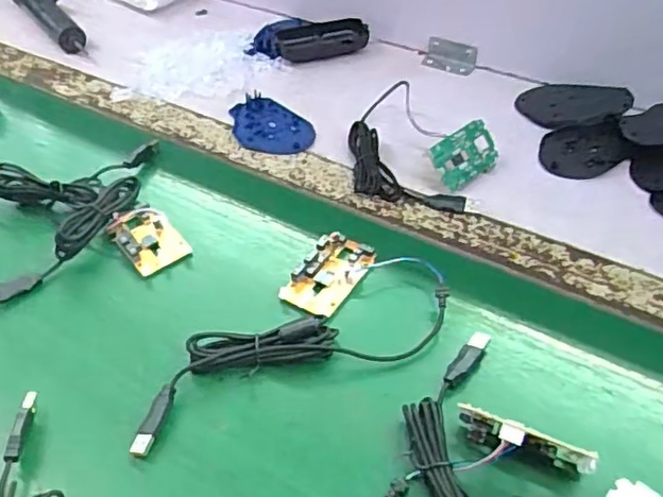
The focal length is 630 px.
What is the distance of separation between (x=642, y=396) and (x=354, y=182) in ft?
0.964

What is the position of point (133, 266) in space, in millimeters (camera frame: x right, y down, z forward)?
(-161, 14, 515)

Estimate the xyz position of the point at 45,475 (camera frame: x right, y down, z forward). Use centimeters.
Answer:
(-17.5, 13.9, 38.9)

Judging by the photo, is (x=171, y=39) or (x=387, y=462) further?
(x=171, y=39)

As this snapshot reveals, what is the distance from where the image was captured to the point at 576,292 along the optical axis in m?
0.489

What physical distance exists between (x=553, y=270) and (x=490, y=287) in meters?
0.059

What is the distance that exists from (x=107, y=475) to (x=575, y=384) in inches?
12.12

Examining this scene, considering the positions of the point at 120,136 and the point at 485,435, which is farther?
the point at 120,136

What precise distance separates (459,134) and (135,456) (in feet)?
1.265

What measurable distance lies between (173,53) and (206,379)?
1.567 feet

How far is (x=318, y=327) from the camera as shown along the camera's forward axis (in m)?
0.451

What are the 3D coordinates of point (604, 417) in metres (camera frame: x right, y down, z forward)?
(0.177, 0.110, 0.412)

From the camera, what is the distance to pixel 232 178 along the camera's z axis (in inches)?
23.89

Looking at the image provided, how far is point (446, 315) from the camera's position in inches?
18.23

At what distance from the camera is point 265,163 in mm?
614

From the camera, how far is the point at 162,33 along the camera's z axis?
2.746 feet

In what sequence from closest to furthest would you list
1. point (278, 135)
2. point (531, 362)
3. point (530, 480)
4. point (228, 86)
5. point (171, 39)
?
1. point (530, 480)
2. point (531, 362)
3. point (278, 135)
4. point (228, 86)
5. point (171, 39)

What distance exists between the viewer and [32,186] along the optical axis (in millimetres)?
566

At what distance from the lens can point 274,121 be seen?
667 mm

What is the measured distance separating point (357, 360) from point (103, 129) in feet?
1.309

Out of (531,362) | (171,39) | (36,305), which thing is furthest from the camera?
(171,39)

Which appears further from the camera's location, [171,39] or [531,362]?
[171,39]

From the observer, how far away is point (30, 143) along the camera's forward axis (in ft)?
2.161
